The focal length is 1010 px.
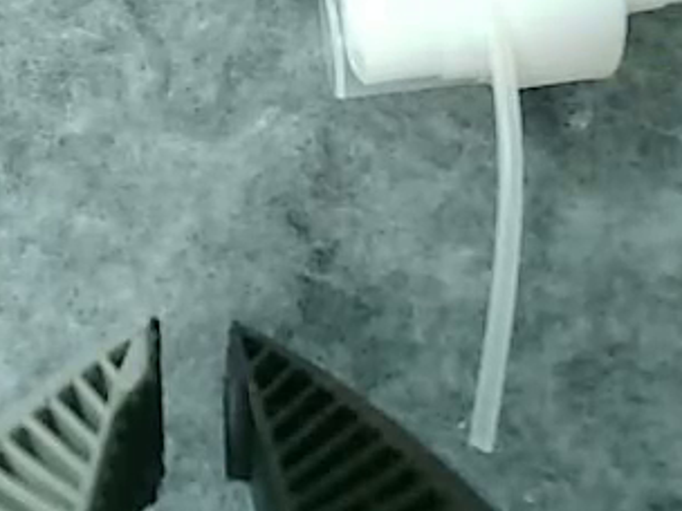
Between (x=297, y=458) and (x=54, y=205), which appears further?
(x=54, y=205)

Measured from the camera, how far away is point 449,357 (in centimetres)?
15.6

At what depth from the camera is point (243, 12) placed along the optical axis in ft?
0.541

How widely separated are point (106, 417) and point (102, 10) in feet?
0.272

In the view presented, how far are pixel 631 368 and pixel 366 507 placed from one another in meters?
0.062

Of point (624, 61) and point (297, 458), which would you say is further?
point (624, 61)

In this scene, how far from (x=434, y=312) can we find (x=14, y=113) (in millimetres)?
75

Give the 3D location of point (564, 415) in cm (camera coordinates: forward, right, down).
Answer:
(15.4, 3.3, 2.4)

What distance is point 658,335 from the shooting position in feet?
0.511

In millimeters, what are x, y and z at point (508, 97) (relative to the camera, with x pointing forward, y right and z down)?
(151, 25, -23)

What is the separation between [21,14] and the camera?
16.6cm

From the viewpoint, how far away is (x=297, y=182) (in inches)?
6.32

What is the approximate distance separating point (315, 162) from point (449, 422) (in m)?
0.045

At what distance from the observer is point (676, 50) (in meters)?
0.162

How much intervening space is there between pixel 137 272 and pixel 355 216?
36 mm

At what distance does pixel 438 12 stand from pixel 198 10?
0.138 ft

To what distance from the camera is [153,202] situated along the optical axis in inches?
6.31

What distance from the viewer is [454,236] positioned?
0.158m

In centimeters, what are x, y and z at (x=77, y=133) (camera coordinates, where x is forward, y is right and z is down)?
(16.2, -4.3, -2.0)

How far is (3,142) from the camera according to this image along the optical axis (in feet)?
0.533
